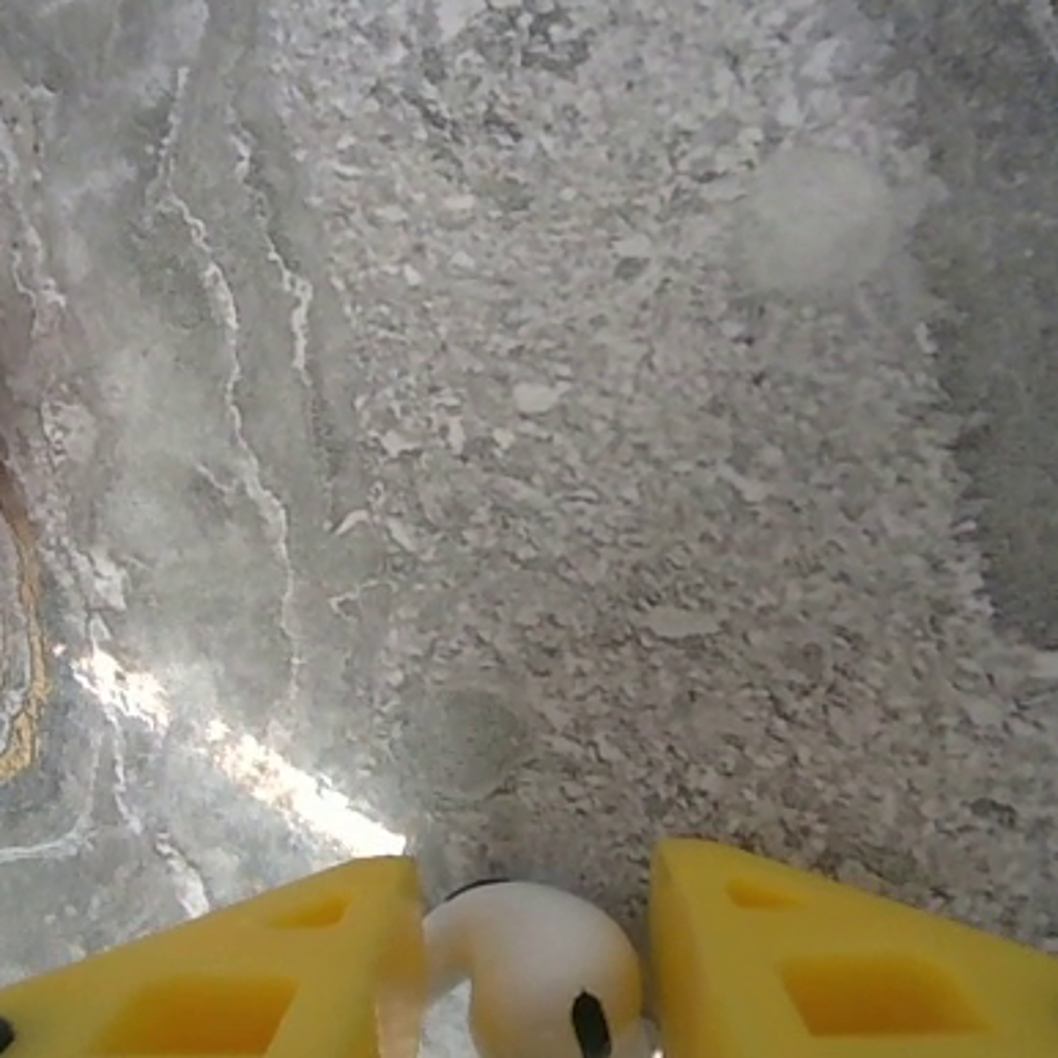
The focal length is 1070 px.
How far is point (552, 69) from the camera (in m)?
0.09
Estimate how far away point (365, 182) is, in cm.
9.5
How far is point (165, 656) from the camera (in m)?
0.11
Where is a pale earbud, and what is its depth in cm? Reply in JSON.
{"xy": [555, 971], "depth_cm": 8.5}
